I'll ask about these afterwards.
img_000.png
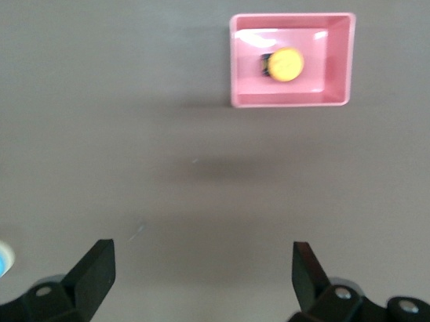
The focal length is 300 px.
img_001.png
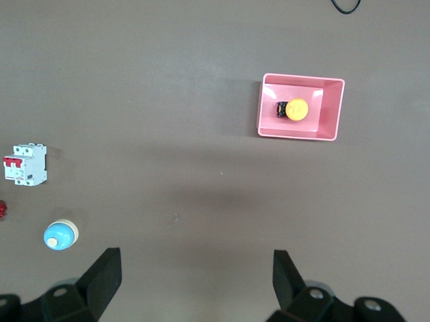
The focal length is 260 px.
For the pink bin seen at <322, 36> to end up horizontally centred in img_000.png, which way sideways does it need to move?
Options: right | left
left
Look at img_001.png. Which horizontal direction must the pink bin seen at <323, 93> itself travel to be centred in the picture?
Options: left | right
left
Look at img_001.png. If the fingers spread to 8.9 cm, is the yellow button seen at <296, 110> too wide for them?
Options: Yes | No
No
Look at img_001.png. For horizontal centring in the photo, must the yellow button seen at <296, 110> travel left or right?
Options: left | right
left
